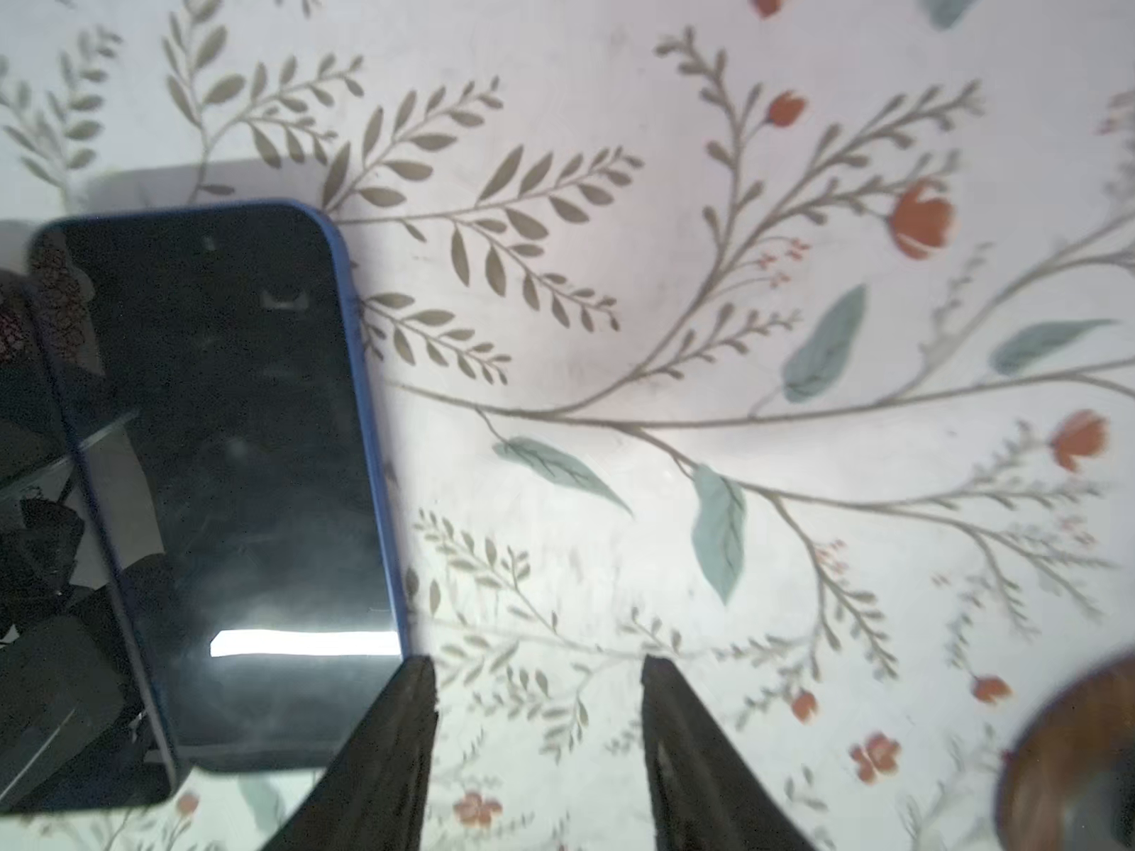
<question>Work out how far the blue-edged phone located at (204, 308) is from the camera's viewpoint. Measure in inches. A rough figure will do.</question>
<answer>Approximately 4 inches.</answer>
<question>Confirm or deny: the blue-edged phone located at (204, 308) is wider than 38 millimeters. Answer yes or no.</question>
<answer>yes</answer>
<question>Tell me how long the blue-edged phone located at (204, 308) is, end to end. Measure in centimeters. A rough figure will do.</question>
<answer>Best guess, 14 centimeters.</answer>
